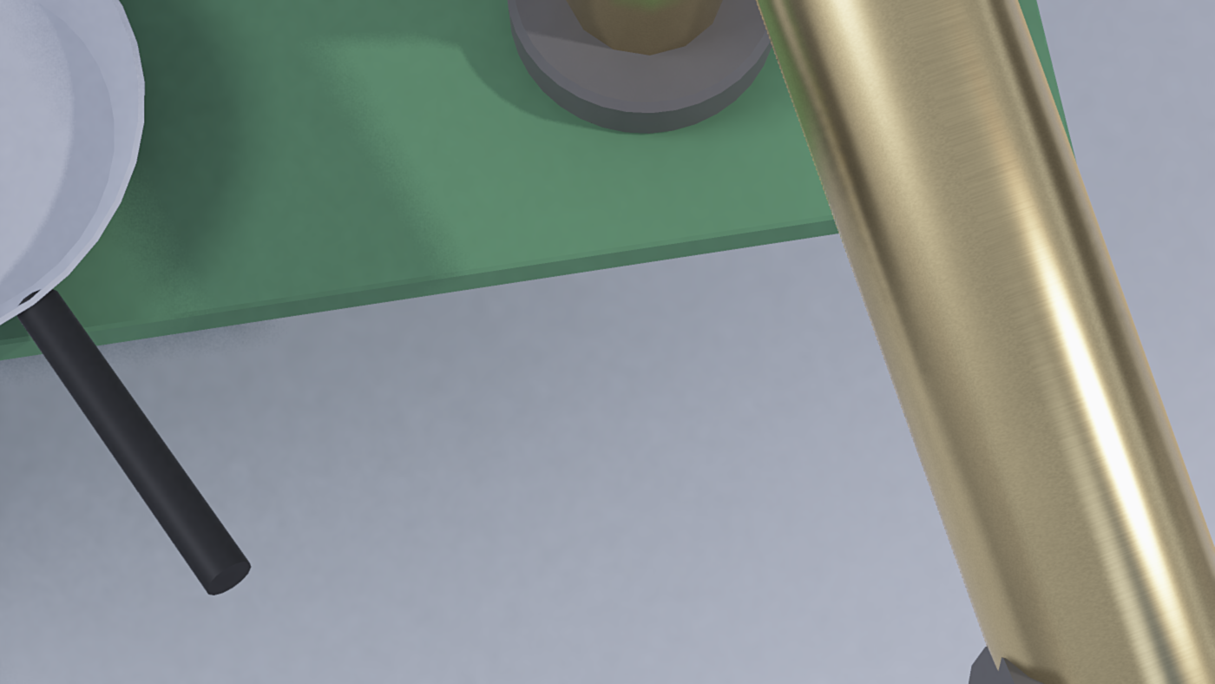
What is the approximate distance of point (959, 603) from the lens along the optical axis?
59.35 inches

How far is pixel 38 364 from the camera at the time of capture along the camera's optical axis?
1.56 m

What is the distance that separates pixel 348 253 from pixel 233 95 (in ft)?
0.35

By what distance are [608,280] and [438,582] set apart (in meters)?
0.35

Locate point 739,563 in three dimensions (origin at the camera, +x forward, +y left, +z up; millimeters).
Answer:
(1516, -129, -216)

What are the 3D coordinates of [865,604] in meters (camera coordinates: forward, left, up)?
(1.507, -0.250, -0.254)

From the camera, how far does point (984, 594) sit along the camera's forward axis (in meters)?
0.51

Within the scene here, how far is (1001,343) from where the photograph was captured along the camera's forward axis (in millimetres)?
489

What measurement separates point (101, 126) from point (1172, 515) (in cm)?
55.3

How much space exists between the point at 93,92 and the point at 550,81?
0.773 ft

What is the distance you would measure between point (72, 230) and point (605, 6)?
289mm

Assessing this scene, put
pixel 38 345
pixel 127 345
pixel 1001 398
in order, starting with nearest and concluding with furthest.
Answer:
pixel 1001 398, pixel 38 345, pixel 127 345

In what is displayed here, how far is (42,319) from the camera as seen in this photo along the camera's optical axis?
72.2 cm

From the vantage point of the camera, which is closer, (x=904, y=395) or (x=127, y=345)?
(x=904, y=395)

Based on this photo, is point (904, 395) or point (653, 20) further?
point (653, 20)

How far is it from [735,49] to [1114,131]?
980 mm

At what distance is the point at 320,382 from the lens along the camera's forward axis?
155.9 centimetres

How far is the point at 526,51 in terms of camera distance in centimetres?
77.2

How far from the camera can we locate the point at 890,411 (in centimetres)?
155.3

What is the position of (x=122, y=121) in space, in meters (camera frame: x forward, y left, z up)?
(0.775, 0.241, 0.110)

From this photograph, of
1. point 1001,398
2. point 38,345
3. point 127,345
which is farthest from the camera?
point 127,345

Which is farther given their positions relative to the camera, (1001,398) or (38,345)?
(38,345)

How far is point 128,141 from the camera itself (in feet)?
2.49
